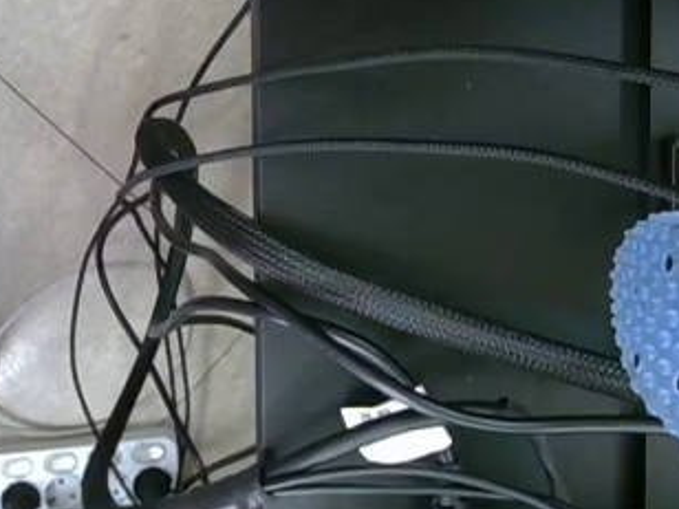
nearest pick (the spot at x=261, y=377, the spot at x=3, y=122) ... the spot at x=261, y=377
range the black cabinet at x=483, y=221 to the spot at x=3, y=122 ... 60 cm
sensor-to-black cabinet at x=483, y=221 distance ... 38 cm
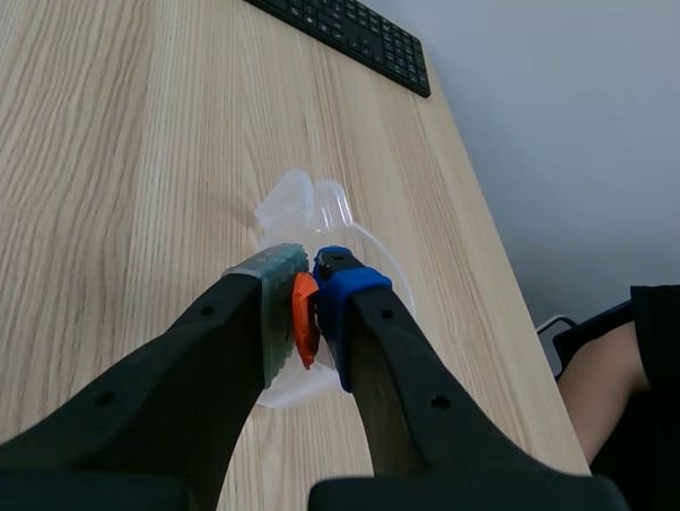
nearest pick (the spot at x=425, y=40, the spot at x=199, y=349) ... the spot at x=199, y=349
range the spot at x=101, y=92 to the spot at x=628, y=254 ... 78 cm
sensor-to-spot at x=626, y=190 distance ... 67 cm
